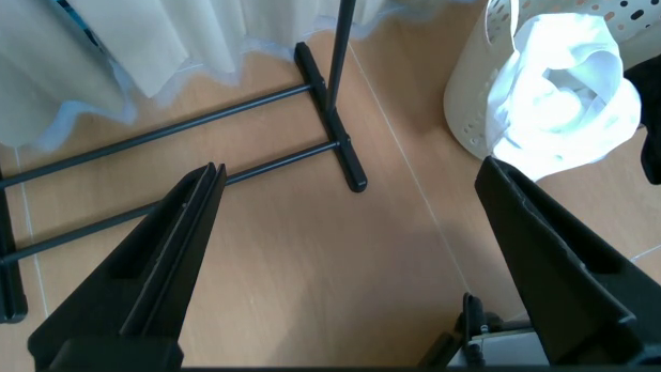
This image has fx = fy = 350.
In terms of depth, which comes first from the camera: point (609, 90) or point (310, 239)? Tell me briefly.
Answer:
Closer: point (609, 90)
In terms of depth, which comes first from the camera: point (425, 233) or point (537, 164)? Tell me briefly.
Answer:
Closer: point (537, 164)
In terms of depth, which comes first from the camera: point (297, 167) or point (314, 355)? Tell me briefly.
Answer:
Closer: point (314, 355)
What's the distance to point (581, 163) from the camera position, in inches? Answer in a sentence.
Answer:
Its depth is about 20.9 in.
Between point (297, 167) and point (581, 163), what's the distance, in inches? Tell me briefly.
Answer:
Roughly 21.4 in.
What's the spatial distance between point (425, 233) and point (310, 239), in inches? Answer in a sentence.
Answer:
The distance is about 10.3 in.
